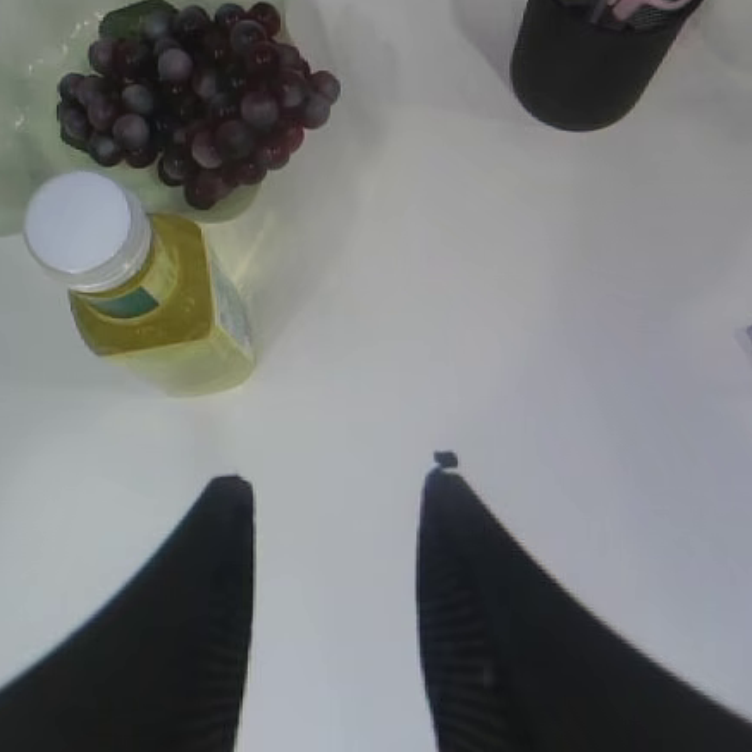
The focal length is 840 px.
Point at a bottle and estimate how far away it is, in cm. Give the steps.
Location: (155, 305)
Opposite edges: (76, 322), (206, 244)
Apparent span = sqrt((206 - 76)^2 + (322 - 244)^2) = 152 px
Real span: about 6.3 cm
Depth = focal length * real span / apparent span = 840 * 6.3 / 152 = 34.8 cm
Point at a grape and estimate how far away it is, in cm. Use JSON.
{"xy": [258, 105], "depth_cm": 41.2}
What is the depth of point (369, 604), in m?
0.44
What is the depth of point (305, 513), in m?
0.46
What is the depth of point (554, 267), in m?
0.48
